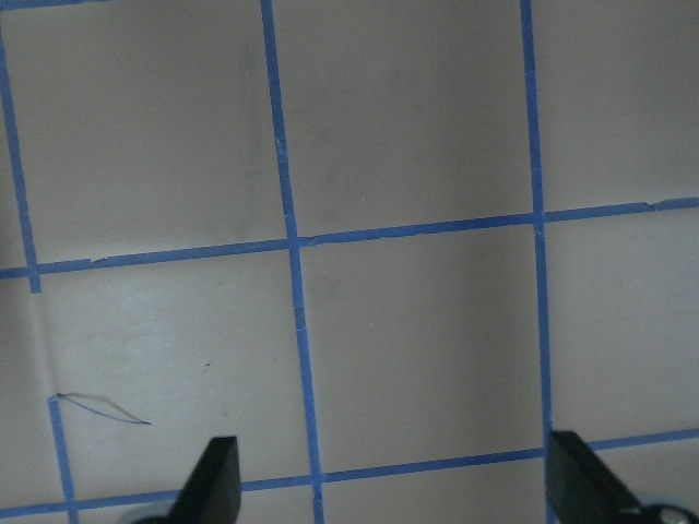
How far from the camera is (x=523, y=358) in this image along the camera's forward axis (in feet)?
1.663

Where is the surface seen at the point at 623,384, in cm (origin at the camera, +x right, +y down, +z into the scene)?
(27.5, 12.5, 51.5)

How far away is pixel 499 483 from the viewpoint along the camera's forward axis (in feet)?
1.709

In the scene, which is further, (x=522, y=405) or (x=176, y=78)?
(x=522, y=405)

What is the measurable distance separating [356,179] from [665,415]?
1.307 ft

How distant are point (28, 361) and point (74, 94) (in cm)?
25.7

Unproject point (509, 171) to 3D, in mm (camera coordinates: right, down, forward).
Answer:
(150, -86, 484)

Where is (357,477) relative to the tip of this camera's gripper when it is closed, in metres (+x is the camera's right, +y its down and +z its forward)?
(-0.006, 0.161, 0.354)

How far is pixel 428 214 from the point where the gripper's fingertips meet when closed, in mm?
347

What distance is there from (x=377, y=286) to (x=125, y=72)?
0.304 m

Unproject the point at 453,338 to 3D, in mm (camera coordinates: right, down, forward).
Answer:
(101, 76, 502)

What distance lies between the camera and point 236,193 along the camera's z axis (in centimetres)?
47.6

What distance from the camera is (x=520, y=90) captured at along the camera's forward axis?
47.6 centimetres

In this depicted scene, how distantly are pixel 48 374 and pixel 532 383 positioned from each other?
47.5cm

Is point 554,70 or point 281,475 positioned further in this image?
point 281,475

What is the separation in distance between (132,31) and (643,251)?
20.68 inches

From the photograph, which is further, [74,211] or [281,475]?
[281,475]

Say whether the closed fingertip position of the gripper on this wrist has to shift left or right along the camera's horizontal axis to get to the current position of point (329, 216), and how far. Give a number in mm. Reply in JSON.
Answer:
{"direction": "left", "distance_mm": 33}

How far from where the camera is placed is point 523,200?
48.8 cm

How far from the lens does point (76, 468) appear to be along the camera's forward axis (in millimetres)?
502

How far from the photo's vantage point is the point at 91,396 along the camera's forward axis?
49.4 centimetres

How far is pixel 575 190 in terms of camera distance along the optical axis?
0.489 m

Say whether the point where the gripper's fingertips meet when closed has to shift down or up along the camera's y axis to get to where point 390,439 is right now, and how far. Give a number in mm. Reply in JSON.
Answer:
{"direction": "down", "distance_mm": 121}

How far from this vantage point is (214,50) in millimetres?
461

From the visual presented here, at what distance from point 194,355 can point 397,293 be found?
0.205 m
